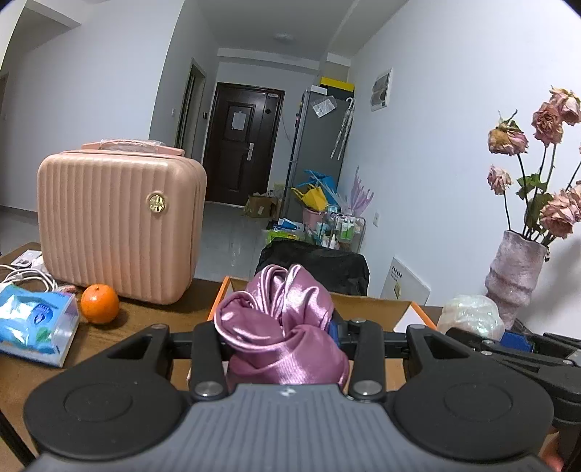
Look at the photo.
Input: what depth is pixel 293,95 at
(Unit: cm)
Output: 413.5 cm.
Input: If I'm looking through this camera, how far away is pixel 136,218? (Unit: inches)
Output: 13.7 in.
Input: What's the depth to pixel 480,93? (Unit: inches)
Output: 31.6 in.
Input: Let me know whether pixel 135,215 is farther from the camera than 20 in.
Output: No.
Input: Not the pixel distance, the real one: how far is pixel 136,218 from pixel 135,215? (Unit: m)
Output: 0.004 m.
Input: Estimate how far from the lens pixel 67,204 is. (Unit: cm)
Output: 32.2 cm.
